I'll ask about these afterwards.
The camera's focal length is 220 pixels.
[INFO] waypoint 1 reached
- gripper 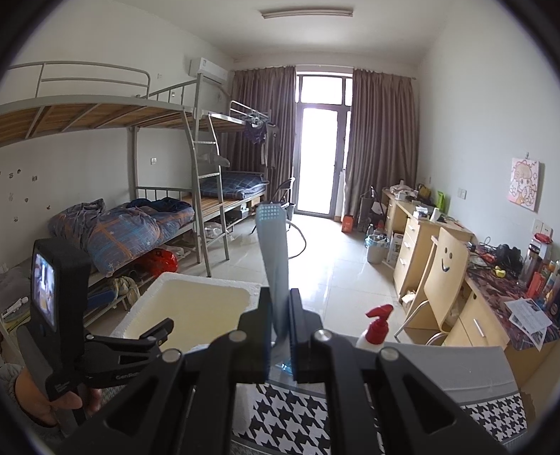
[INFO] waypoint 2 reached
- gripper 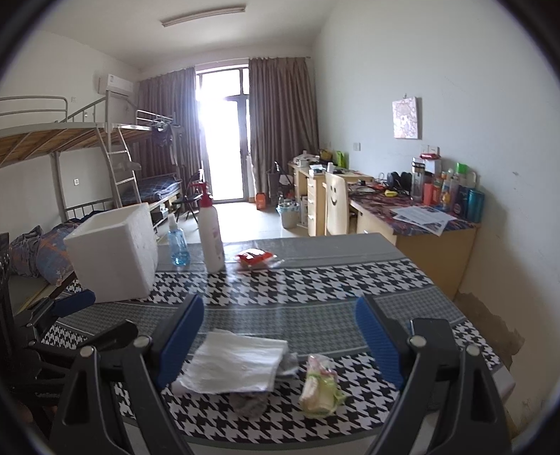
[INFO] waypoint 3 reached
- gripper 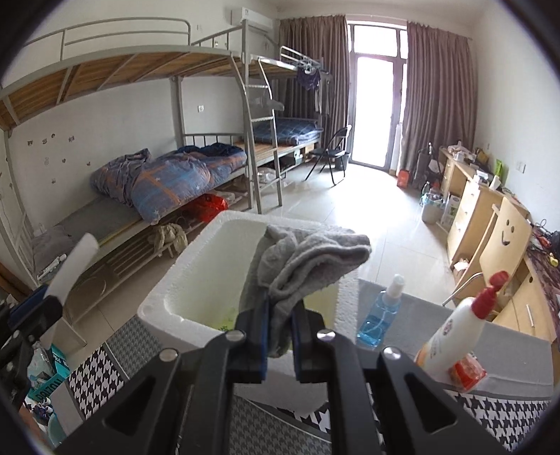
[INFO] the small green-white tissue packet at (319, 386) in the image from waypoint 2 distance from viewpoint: 18 cm
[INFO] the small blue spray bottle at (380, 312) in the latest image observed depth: 24 cm
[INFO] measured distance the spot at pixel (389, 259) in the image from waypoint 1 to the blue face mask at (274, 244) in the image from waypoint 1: 253 cm
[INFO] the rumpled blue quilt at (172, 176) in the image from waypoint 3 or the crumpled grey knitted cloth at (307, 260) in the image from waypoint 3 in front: the crumpled grey knitted cloth
